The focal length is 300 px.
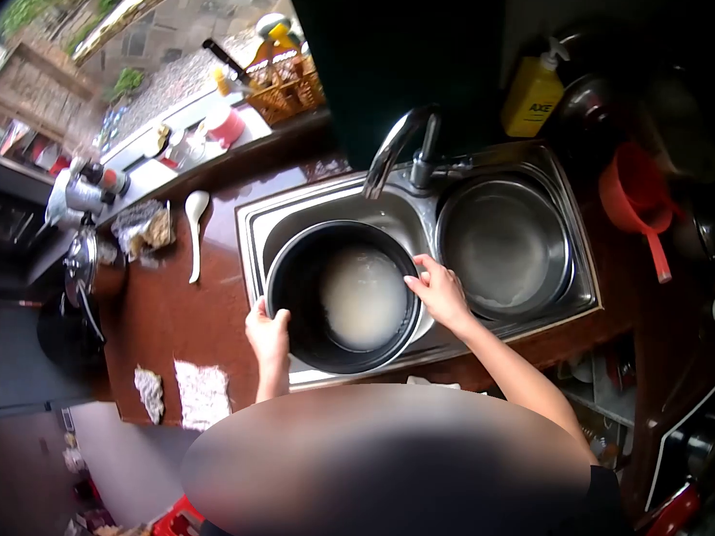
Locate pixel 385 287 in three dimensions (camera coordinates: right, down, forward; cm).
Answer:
(4.8, 3.5, 51.8)

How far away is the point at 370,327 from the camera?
20.47 inches

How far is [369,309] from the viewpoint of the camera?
524 mm

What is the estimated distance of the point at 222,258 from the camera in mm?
644

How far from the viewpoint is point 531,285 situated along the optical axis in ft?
2.060

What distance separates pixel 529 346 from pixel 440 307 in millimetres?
305

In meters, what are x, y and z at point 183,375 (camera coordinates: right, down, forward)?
(-0.429, 0.258, 0.607)

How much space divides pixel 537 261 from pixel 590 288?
15.5cm

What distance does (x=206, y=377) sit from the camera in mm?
597

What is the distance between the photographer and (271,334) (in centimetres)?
38.6

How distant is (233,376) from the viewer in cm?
60.0

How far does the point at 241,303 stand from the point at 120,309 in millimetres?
456

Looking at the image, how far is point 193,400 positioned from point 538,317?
822 mm

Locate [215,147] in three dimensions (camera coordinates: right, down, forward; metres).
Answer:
(-0.326, -0.279, 0.589)

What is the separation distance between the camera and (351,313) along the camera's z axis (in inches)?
21.07

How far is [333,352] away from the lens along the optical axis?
53.3 cm
